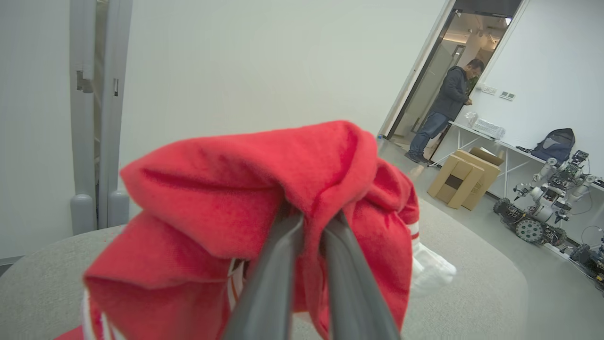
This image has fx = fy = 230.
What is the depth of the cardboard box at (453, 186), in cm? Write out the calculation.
Real size ≈ 46.7 cm
Endpoints: (444, 201), (468, 162)
Size in pixels = √((468 - 444)² + (201 - 162)²) = 46 px
Depth = focal length · real size / size in pixels = 230 · 46.7 / 46 = 233.5 cm
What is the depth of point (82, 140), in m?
0.460
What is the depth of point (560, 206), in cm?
222.2
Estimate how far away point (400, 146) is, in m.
3.905
